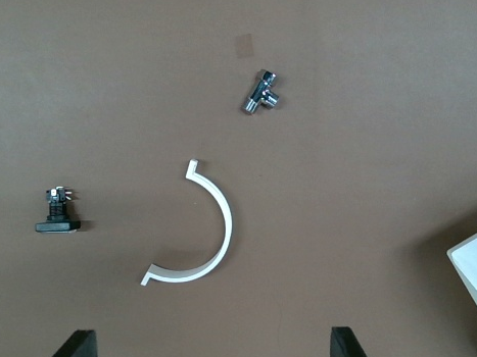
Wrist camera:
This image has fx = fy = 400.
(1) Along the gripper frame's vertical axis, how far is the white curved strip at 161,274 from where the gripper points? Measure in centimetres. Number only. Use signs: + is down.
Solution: 9.6
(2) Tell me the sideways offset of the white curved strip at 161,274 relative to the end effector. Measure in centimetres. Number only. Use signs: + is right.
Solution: -10.3
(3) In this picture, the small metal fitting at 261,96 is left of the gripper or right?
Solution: right
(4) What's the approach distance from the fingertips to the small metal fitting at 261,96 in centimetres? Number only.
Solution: 37.4
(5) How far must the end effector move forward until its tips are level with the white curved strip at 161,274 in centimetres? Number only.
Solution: 39.2
